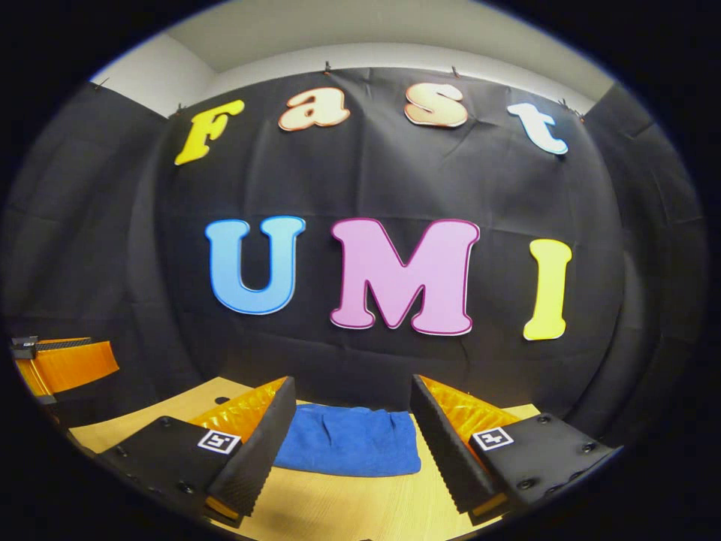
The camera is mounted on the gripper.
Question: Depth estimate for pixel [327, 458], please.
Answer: Somewhere near 396 mm.

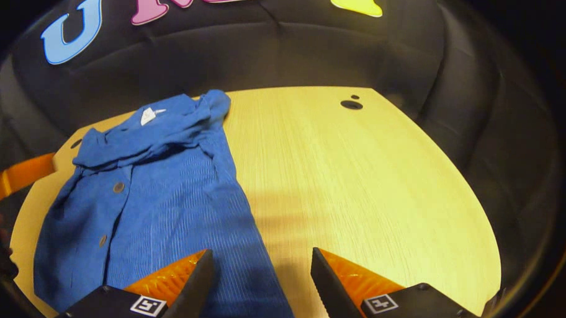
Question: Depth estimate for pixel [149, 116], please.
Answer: Somewhere near 440 mm.

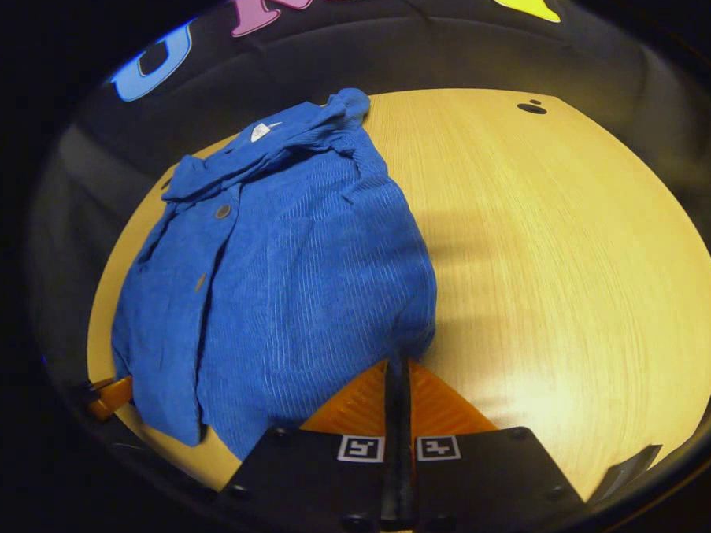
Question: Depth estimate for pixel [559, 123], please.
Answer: Somewhere near 240 mm.

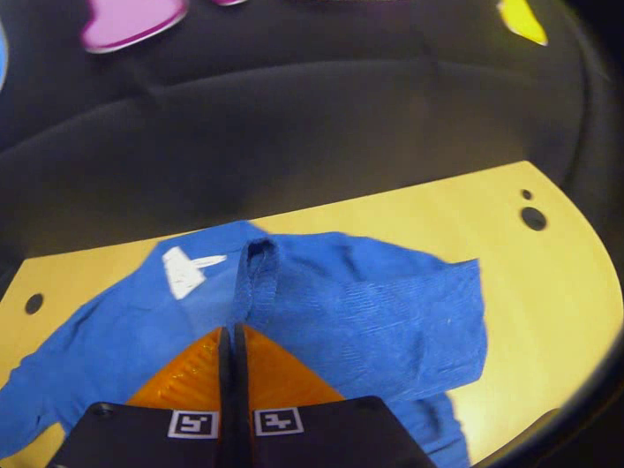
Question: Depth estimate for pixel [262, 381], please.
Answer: Somewhere near 94 mm.

